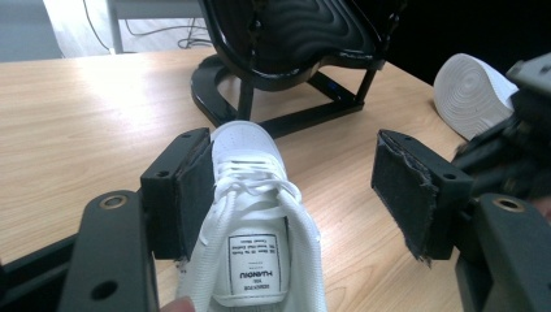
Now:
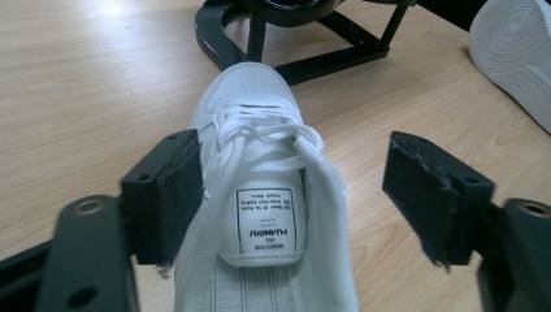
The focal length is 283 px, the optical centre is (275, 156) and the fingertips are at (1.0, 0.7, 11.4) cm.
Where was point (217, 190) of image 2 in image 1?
[213, 238]
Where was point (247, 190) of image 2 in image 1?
[237, 236]
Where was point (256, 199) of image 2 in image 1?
[245, 244]
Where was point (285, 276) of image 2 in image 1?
out of view
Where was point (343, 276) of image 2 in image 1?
[319, 310]
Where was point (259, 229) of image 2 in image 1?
[248, 271]
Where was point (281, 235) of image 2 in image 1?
[267, 277]
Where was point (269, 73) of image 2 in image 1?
[257, 130]
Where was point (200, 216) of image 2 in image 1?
[199, 259]
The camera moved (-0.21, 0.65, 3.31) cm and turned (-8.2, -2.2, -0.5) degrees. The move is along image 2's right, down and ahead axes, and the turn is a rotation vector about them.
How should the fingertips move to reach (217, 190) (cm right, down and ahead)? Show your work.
In image 1: (213, 238)
Lens distortion: small
Without the rotation = (213, 238) rotated by (8.2, 2.2, 0.5) degrees = (225, 195)
Shift in x = 225 - 217 = 8 px, too small to triangulate
Depth: about 11.5 cm
Right of the camera = (x - centre x) * depth / focal length = (217 - 275) * 11.5 / 283 = -2.4 cm
Down from the camera = (y - centre y) * depth / focal length = (190 - 156) * 11.5 / 283 = 1.4 cm
From the fingertips = (right, down, depth) - fingertips = (-2.4, 1.4, 11.5) - (1.0, 0.7, 11.4) = (-3.4, 0.7, 0.1) cm
Between the fingers? maybe
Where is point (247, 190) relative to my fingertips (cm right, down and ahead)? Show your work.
In image 1: (237, 236)
Lens distortion: small
Without the rotation = (237, 236) rotated by (8.2, 2.2, 0.5) degrees = (248, 193)
Shift in y = 193 - 190 = 3 px, too small to triangulate
Depth: about 16.9 cm
Right of the camera = (x - centre x) * depth / focal length = (247 - 275) * 16.9 / 283 = -1.7 cm
Down from the camera = (y - centre y) * depth / focal length = (190 - 156) * 16.9 / 283 = 2.0 cm
From the fingertips = (right, down, depth) - fingertips = (-1.7, 2.0, 16.9) - (1.0, 0.7, 11.4) = (-2.7, 1.3, 5.5) cm
Between the fingers? no
